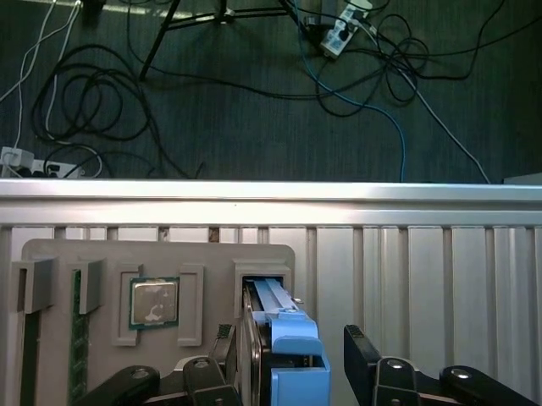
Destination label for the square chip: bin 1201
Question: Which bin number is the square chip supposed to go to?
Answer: Bin 1201

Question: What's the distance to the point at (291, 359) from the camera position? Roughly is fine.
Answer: 122 mm

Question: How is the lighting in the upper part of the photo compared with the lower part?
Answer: Darker at the top

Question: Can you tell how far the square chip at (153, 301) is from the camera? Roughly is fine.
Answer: 247 mm

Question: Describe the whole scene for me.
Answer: A grey moulded plate holding electronic parts lies on a ridged, silvery surface, with black gripper fingers reaching in from the bottom edge. A blue part stands in a slot at the right side of the plate. Beyond the surface's edge, tangled cables and white power strips lie on a dark floor.

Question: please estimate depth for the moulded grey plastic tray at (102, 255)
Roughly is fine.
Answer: 253 mm

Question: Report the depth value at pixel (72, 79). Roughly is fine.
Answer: 1085 mm

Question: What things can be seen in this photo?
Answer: A moulded grey plate holding a square chip, green boards and a blue part, plus black gripper fingers, a ridged metallic surface, cables and power strips.

